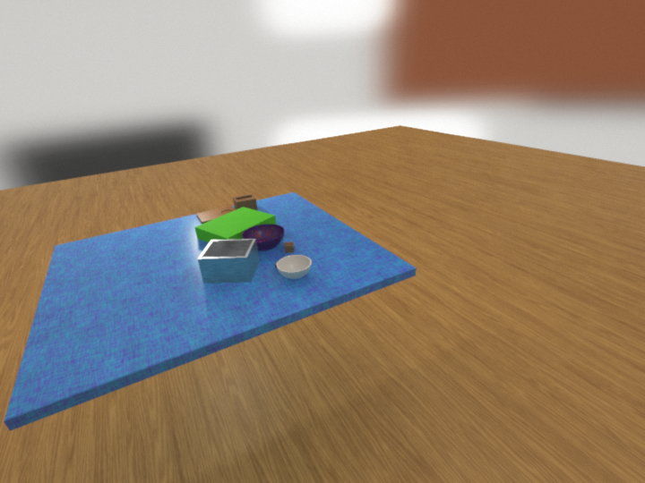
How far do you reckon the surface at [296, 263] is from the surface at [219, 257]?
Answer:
23 cm
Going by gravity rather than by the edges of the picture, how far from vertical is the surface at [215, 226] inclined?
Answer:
90 deg
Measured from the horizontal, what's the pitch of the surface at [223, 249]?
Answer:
90 deg
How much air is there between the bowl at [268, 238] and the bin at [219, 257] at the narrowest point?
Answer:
4 cm
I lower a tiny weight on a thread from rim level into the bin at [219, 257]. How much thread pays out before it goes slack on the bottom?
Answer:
7 cm
